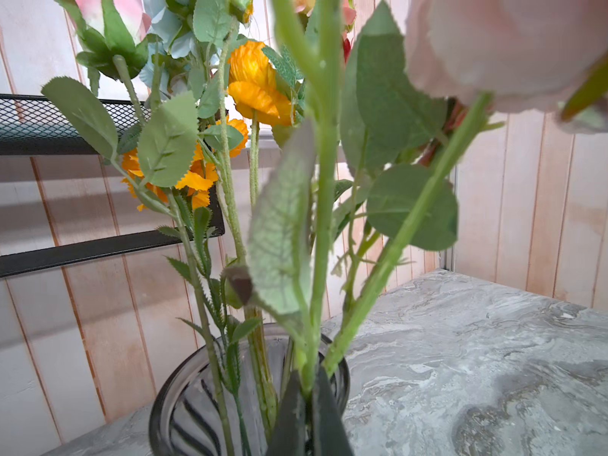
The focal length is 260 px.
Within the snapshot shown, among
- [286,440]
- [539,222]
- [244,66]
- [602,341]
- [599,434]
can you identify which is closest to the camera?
[286,440]

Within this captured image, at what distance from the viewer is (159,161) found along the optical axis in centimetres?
15.1

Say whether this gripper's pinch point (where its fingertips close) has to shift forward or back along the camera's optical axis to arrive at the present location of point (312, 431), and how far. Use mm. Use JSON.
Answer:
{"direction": "back", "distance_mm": 22}

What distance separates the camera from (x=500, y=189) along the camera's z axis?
676mm

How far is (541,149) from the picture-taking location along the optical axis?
600mm

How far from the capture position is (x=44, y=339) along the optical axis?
0.334m

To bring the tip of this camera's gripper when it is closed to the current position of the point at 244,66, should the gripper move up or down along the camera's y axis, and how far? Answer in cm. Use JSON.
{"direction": "up", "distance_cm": 16.2}

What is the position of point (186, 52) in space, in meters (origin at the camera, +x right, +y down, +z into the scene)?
(-0.112, -0.156, 0.247)

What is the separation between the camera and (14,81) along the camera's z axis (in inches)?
11.93

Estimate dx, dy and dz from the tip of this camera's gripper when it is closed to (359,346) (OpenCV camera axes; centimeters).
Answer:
(10.3, 15.6, 37.8)

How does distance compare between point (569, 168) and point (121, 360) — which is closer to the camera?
point (121, 360)

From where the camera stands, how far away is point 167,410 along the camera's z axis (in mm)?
120

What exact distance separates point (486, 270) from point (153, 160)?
86.3 centimetres

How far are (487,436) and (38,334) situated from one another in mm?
571

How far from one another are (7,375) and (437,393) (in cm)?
56.2

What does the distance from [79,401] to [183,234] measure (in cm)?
38.4

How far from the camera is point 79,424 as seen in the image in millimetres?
358

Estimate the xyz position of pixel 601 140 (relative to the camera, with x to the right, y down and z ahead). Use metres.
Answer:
(0.618, -0.170, 0.521)

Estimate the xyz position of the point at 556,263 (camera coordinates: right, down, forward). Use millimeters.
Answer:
(612, 80, 605)

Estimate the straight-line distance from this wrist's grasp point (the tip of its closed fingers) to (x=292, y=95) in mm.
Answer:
178

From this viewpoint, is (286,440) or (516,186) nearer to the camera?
(286,440)

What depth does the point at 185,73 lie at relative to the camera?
275mm

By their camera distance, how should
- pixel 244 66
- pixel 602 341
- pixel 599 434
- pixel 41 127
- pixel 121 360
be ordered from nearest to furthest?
pixel 244 66 < pixel 41 127 < pixel 599 434 < pixel 121 360 < pixel 602 341

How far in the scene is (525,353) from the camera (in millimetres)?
412

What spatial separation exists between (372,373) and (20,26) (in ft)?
2.055

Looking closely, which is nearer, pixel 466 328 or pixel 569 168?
pixel 466 328

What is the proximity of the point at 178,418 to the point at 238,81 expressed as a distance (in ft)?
0.659
